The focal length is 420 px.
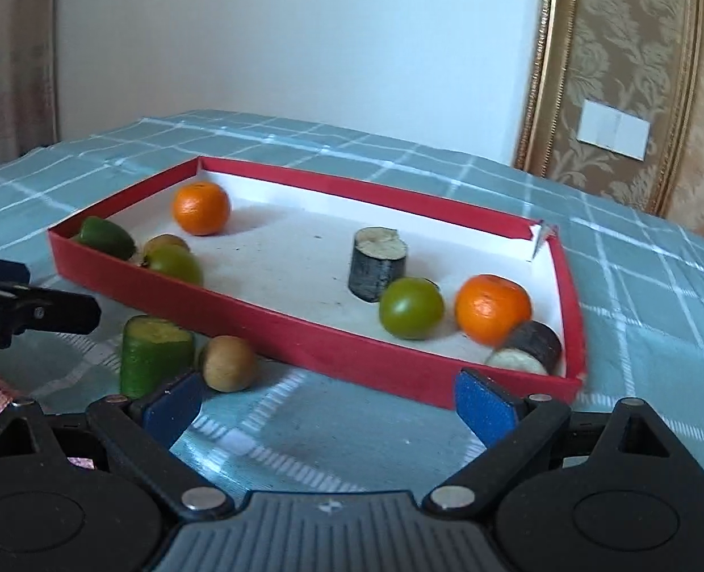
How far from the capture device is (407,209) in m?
0.34

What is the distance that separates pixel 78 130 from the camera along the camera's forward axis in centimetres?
97.8

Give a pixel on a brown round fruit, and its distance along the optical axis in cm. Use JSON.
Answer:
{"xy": [228, 363], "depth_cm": 17.4}

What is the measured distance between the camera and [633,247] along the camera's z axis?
0.41 m

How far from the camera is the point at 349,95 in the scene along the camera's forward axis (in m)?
0.87

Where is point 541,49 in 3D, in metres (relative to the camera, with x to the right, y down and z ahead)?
(0.375, -0.452, 0.672)

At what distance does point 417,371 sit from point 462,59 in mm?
826

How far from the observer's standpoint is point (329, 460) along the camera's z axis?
6.27 inches

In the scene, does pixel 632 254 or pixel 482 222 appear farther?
pixel 632 254

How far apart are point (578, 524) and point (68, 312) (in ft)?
0.62

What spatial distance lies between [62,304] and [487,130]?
0.90 meters

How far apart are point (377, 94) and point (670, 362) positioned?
0.80 meters

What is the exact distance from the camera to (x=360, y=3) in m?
0.76

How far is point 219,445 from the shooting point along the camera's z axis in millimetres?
157

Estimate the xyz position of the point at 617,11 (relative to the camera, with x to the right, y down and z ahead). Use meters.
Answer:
(0.553, -0.548, 0.603)

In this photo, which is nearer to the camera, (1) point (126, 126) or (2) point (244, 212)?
(2) point (244, 212)

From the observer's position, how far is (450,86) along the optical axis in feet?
2.70

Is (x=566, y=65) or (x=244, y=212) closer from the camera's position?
(x=244, y=212)
